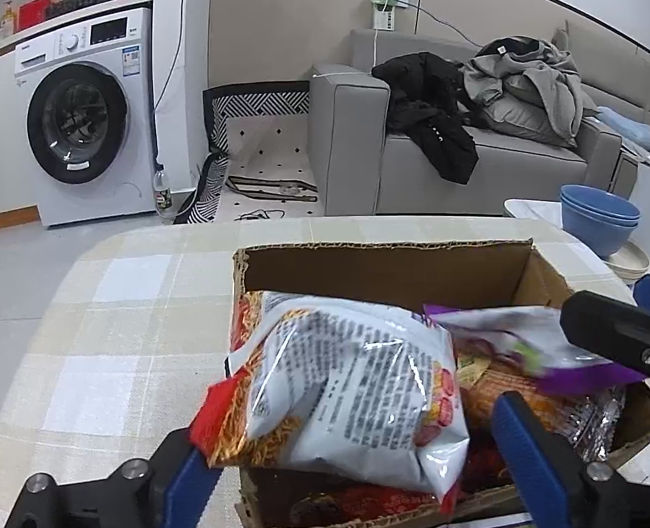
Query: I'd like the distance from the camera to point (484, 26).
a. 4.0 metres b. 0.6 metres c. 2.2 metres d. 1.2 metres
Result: c.
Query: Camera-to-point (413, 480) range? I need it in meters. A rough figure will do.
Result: 0.1 metres
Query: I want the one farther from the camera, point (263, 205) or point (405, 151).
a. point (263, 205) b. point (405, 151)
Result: a.
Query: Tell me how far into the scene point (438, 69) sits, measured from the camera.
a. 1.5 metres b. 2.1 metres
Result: a.
